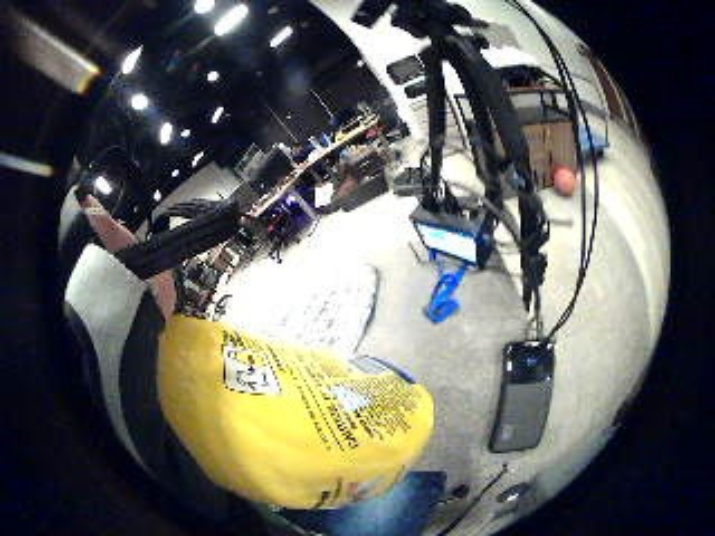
The distance between the lens and the spot at (481, 369) is 134 mm.
Seen from the camera, the spot at (427, 282) lies at a depth of 238 mm.
From the viewpoint of this photo, the spot at (465, 376) is 141 mm away.
Along the camera's viewing axis, the spot at (342, 302) is 304 mm out.
The additional distance from the camera to the spot at (351, 338), beyond the spot at (416, 345), is 61 mm.
